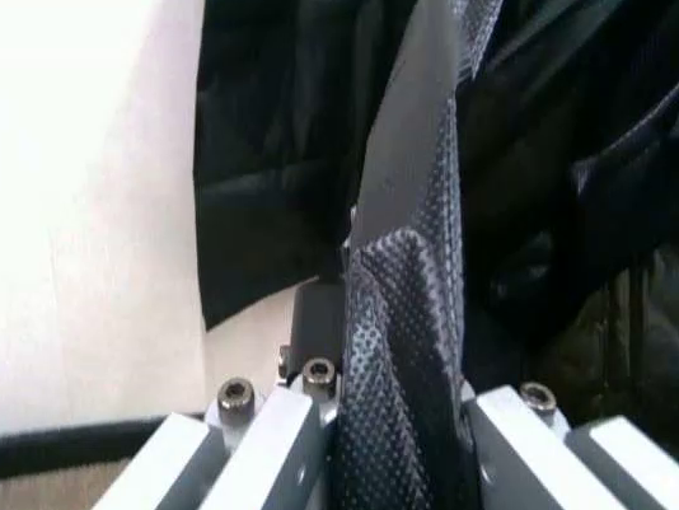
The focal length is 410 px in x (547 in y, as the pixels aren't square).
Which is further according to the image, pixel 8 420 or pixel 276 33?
pixel 8 420

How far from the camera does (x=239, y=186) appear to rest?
397 mm

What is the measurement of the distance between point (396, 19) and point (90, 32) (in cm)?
26.7

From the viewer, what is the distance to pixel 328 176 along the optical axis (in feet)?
1.541

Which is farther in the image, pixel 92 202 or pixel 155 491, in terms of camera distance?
pixel 92 202

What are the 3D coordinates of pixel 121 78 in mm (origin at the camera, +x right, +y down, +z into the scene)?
(-191, -116, 356)

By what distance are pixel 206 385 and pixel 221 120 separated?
293 millimetres

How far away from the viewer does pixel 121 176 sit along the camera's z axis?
1.270ft

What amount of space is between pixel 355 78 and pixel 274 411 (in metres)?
0.386

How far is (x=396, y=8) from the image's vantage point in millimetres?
388

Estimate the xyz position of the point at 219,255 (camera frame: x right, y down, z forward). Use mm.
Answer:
(-119, 0, 404)

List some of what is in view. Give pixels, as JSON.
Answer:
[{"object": "bag", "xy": [407, 388]}]

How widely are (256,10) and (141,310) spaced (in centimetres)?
28.3

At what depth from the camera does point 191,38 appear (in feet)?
1.203

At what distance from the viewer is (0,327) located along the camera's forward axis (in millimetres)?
404

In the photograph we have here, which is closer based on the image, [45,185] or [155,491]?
[155,491]

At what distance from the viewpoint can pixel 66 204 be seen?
1.243ft

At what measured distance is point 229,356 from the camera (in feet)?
1.755
